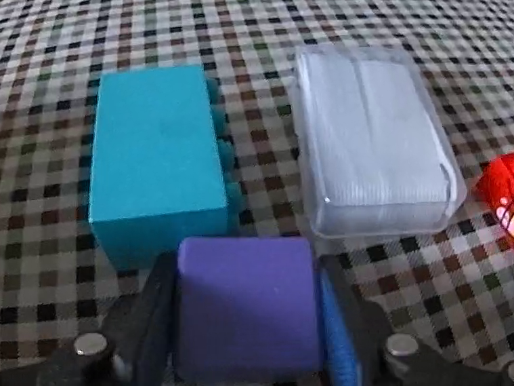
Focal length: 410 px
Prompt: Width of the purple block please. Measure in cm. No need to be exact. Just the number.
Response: 4

